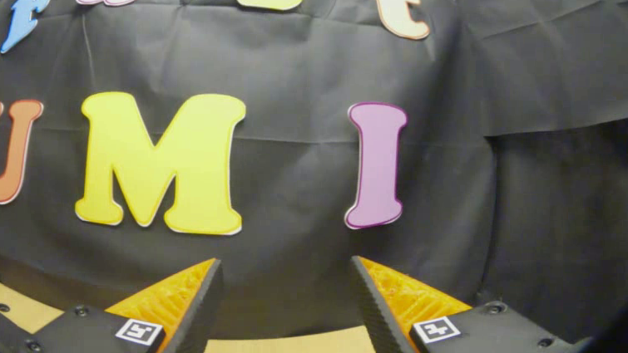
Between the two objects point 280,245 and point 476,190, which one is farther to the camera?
point 476,190

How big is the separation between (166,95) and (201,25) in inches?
9.08

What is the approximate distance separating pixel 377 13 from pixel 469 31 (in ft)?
1.364

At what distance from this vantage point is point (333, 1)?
2.094ft

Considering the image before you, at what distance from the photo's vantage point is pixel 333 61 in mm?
614

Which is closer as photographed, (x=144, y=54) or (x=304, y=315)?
(x=144, y=54)

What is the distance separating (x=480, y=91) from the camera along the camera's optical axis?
2.479 feet

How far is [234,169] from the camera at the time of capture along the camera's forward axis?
51.4 centimetres

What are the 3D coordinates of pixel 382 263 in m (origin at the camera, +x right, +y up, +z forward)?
(0.182, -0.260, 0.652)

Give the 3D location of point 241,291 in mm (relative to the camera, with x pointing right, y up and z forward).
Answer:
(-155, -299, 538)

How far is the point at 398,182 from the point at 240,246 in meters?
0.404

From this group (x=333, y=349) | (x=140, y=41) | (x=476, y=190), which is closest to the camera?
(x=140, y=41)

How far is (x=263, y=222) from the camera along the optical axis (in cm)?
53.6

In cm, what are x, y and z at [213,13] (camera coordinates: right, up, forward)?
(-24.1, 45.8, 51.0)

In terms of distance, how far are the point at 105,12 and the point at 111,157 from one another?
1.430ft

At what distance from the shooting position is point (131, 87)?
0.436m

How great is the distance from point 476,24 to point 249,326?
4.365 feet

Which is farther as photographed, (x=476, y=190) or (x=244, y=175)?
(x=476, y=190)

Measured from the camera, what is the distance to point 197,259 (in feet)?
1.607

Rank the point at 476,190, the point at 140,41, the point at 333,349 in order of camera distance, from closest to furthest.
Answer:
the point at 140,41
the point at 333,349
the point at 476,190

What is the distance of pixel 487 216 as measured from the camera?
2.482ft

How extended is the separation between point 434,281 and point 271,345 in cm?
51.6

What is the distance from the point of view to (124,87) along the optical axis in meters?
0.430
